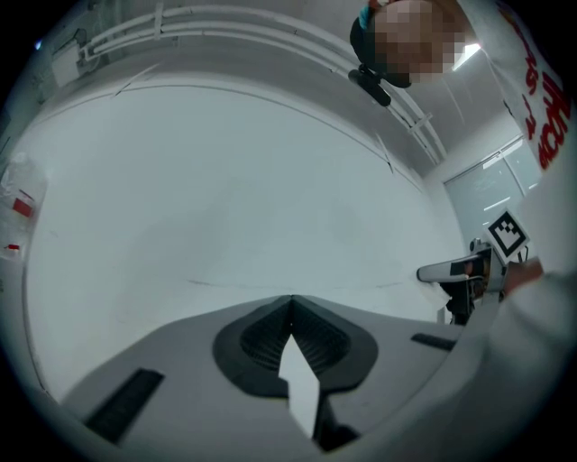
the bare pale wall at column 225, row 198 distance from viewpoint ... 0.406 m
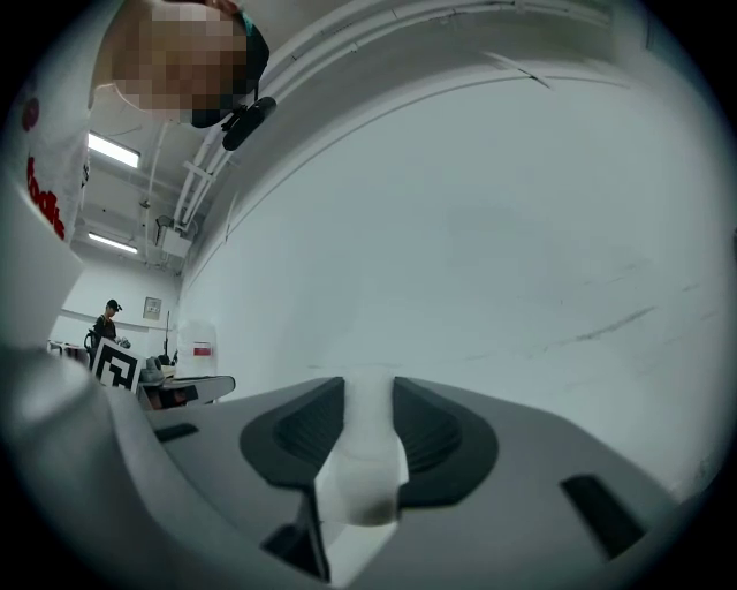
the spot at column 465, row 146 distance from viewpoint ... 0.402 m
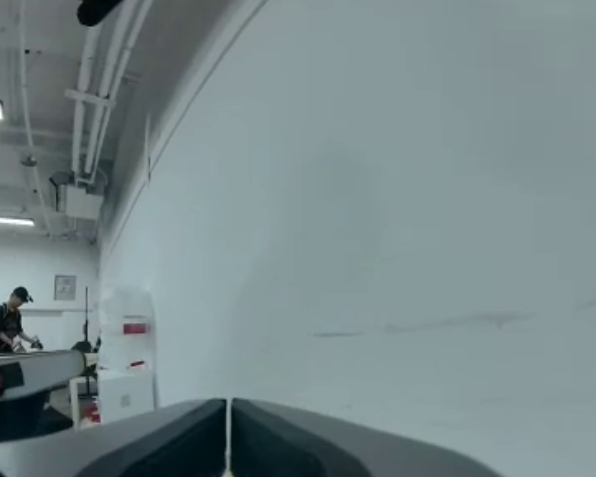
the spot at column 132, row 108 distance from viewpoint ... 2.039 m
